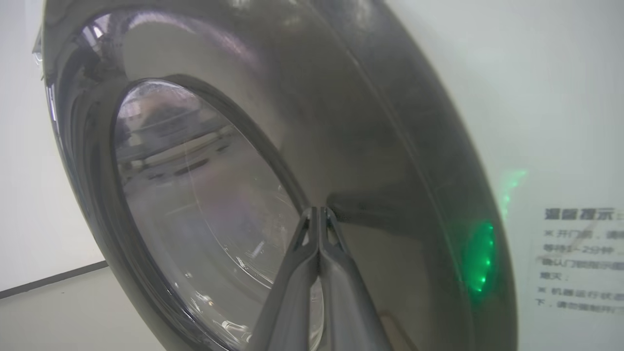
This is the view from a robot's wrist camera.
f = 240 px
(1) How far from the camera would you say the surface at <572, 332> is?
Solution: 103 millimetres
